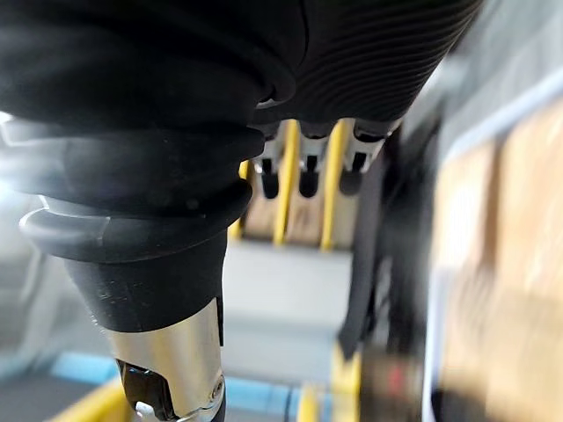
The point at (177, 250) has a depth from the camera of 6.3 centimeters.
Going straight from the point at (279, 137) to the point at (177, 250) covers 8.8 centimeters.
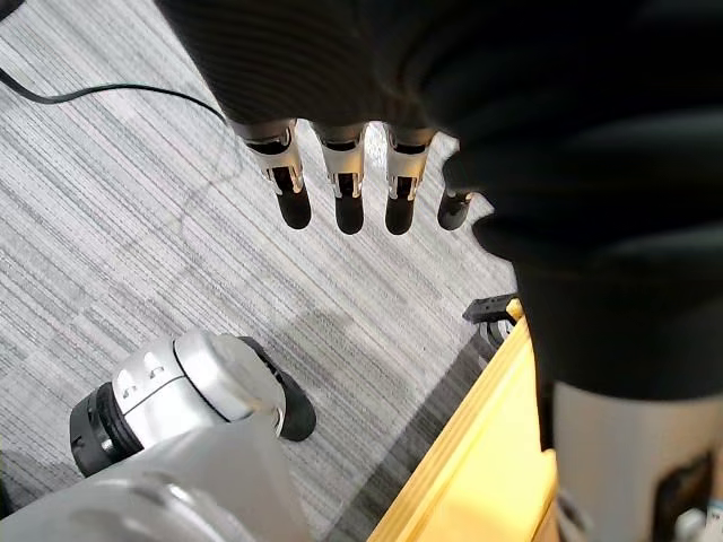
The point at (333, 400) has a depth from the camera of 56.4 centimeters.
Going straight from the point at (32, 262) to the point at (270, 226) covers 32.2 centimeters.
